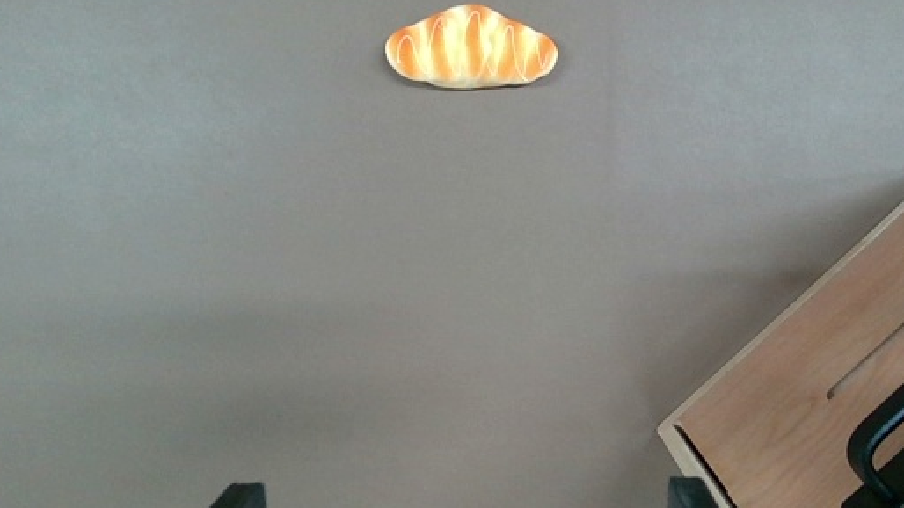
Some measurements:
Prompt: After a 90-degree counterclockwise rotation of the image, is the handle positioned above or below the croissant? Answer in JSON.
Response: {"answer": "above"}

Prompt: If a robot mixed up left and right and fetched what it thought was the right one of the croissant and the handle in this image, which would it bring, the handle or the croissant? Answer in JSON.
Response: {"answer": "the croissant"}

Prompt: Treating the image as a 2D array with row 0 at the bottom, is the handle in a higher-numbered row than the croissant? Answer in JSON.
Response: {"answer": "no"}

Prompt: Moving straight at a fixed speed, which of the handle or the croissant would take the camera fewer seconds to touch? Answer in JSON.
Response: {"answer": "the handle"}

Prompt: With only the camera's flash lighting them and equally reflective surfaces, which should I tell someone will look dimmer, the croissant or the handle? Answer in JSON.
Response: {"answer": "the croissant"}

